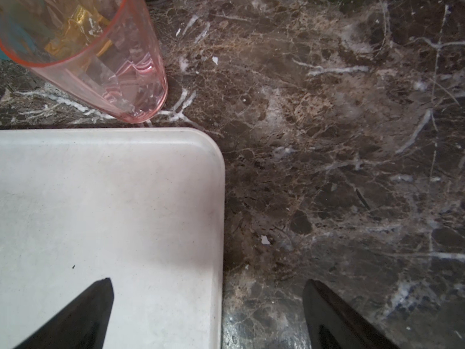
Taking leftward in the camera view as positive, is the sideways position of the short pink tumbler at pixel (x=103, y=37) minus that of the gripper positive or negative?
(1) positive
(2) negative
1
Reading the camera's view from left to right, is the gripper reached after the short pink tumbler at pixel (x=103, y=37)?
(1) yes
(2) no
1
